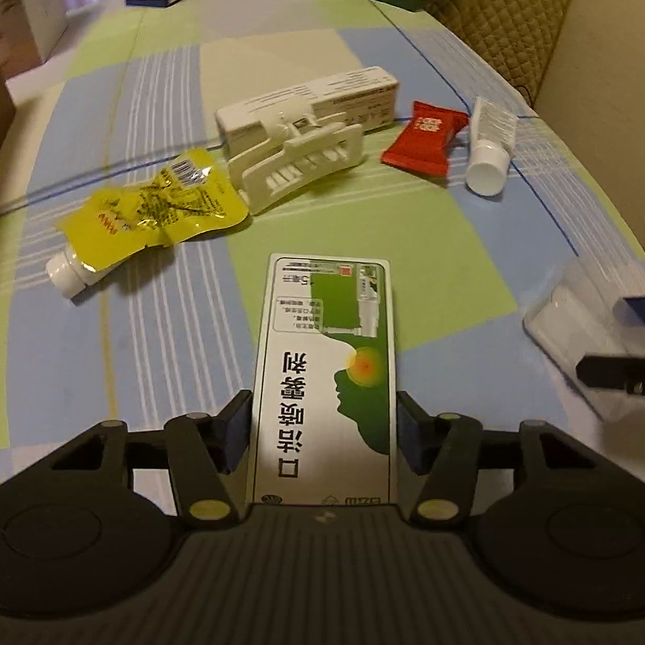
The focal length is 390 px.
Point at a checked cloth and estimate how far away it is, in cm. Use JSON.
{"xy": [168, 370], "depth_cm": 17.7}
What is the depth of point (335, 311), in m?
0.153
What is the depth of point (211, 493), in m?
0.064
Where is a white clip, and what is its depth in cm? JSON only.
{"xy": [299, 166], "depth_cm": 22.0}
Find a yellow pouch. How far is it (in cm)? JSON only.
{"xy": [147, 218], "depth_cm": 19.6}
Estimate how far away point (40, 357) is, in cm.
17.0
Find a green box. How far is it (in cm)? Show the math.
Position in the image: (325, 359)
Edges: (256, 378), (395, 383)
Span in pixels = √((395 − 256)² + (383 − 378)²) = 139 px
Real span ≈ 5.1 cm
Depth = focal length × real span / span in pixels = 390 × 5.1 / 139 = 14.3 cm
